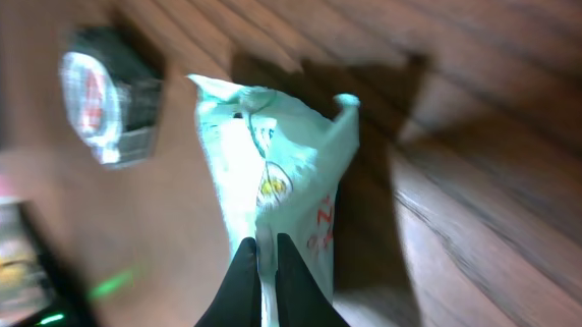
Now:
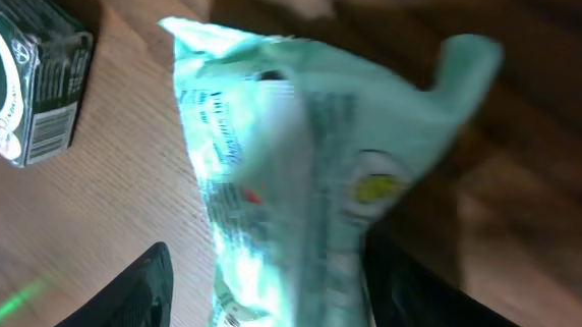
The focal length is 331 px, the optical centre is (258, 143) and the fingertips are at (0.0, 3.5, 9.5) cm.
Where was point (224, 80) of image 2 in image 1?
[220, 117]
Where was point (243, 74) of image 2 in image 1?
[228, 114]
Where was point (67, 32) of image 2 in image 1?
[147, 80]
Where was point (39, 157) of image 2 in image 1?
[130, 162]
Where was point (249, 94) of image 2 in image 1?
[228, 127]
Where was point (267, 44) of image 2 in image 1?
[243, 94]
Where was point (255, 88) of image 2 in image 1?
[230, 123]
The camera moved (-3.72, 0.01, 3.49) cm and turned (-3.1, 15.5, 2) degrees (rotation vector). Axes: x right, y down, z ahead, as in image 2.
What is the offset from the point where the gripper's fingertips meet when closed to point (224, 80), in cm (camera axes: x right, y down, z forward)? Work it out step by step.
Match in image 1: (220, 117)
Lens distortion: small
With the camera's turn undone = (220, 117) rotated by (3.1, -15.5, -2) degrees = (122, 99)
Disparity in x = 122 - 224 = -102 px
Pixels from centre = 122 - 258 = -136 px
Depth = (focal length × move right - pixels from centre × move ahead) / disparity = (331 × (-3.72) - (-136) × 3.49) / (-102) = (-1231.32 - (-474.64)) / (-102) = -756.68 / (-102) = 7.4 cm
Right of the camera = (x - centre x) × depth / focal length = (224 - 258) × 7.4 / 331 = -0.8 cm
Down from the camera = (y - centre y) × depth / focal length = (80 - 143) × 7.4 / 331 = -1.4 cm
Offset = (right, down, depth) - fingertips = (-0.8, -1.4, 7.4) - (0.0, 3.5, 9.5) = (-0.8, -4.9, -2.1) cm
Would closing now pinch that exact spot? no
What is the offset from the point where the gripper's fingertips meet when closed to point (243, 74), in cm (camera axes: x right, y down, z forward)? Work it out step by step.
Match in image 1: (228, 114)
Lens distortion: small
With the camera's turn undone = (228, 114) rotated by (3.1, -15.5, -2) degrees = (131, 96)
Disparity in x = 131 - 243 = -112 px
Pixels from centre = 131 - 258 = -127 px
Depth = (focal length × move right - pixels from centre × move ahead) / disparity = (331 × (-3.72) - (-127) × 3.49) / (-112) = (-1231.32 - (-443.23)) / (-112) = -788.09 / (-112) = 7.0 cm
Right of the camera = (x - centre x) × depth / focal length = (243 - 258) × 7.0 / 331 = -0.3 cm
Down from the camera = (y - centre y) × depth / focal length = (74 - 143) × 7.0 / 331 = -1.5 cm
Offset = (right, down, depth) - fingertips = (-0.3, -1.5, 7.0) - (0.0, 3.5, 9.5) = (-0.3, -5.0, -2.5) cm
Would closing now pinch that exact spot? no
